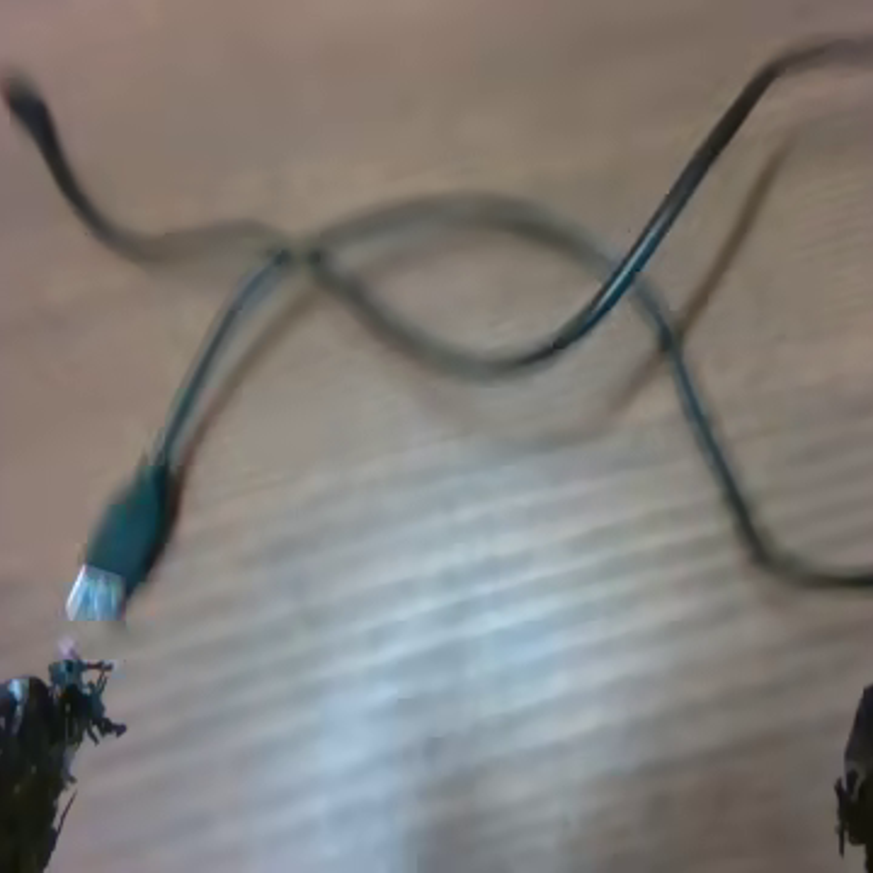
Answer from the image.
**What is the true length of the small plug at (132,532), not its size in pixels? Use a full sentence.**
The physical length of the small plug at (132,532) comes to roughly 52 millimeters.

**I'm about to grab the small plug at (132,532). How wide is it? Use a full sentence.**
For the small plug at (132,532), the width is 22 millimeters.

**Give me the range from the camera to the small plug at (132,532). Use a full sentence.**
The range from the camera to the small plug at (132,532) is 244 millimeters.

